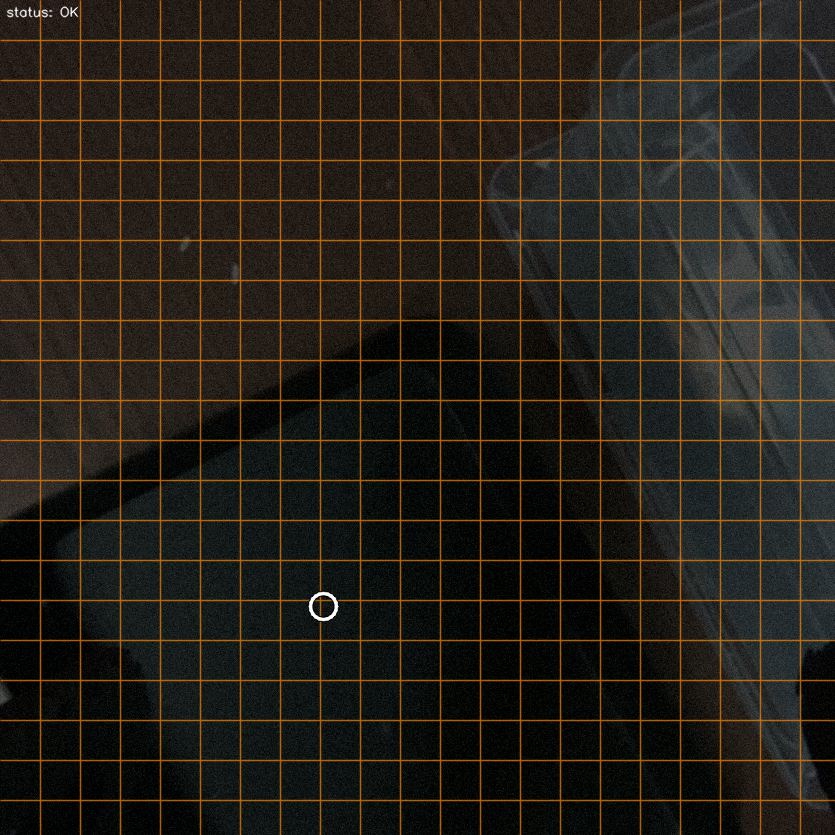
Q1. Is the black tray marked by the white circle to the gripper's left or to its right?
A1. left

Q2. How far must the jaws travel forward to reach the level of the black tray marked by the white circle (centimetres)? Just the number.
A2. 15.8

